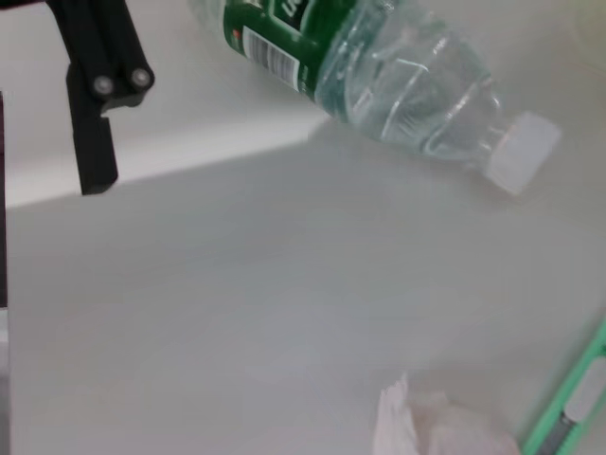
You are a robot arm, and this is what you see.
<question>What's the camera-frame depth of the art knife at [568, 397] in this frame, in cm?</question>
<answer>23.2</answer>
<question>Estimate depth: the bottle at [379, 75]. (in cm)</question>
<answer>23.3</answer>
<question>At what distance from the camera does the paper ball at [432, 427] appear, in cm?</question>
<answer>24.2</answer>
